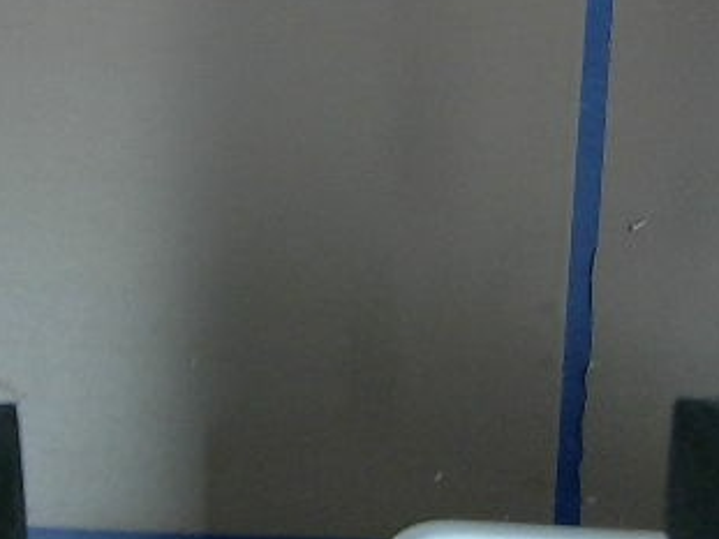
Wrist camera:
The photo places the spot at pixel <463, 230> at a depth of 0.403 metres.
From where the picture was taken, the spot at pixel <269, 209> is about 0.396 metres away.
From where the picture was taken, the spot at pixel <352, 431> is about 0.408 metres away.
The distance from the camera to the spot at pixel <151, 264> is 0.395 metres.
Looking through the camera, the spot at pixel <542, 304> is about 0.409 metres away.
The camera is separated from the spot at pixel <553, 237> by 0.406 metres.
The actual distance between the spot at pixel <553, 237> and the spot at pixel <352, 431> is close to 0.103 metres.
